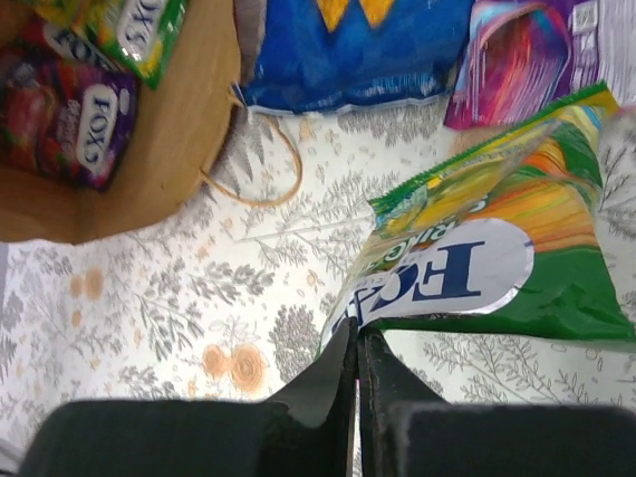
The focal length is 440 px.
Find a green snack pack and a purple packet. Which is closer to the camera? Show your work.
Green snack pack: pixel (422, 273), depth ≈ 12.8 cm
Purple packet: pixel (68, 112), depth ≈ 46.4 cm
Compare the depths: 12.8 < 46.4
Closer to the camera: green snack pack
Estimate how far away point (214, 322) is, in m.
0.392
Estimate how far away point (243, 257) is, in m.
0.377
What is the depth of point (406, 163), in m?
0.301
